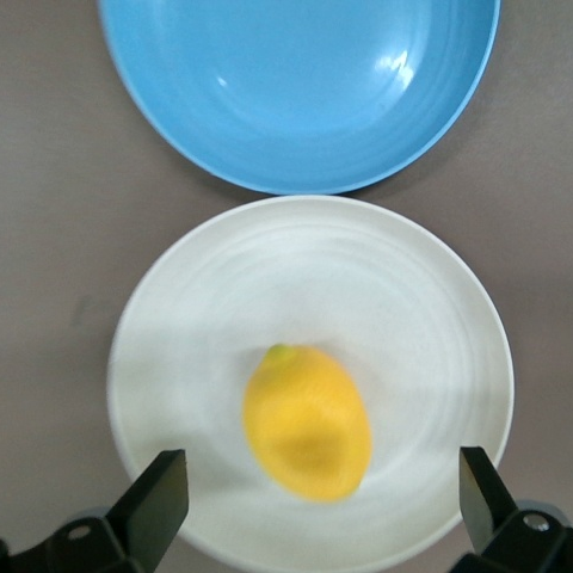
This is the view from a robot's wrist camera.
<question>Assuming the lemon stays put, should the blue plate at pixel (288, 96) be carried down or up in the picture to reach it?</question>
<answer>Down</answer>
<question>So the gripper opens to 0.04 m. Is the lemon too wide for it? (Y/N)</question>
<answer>Y</answer>
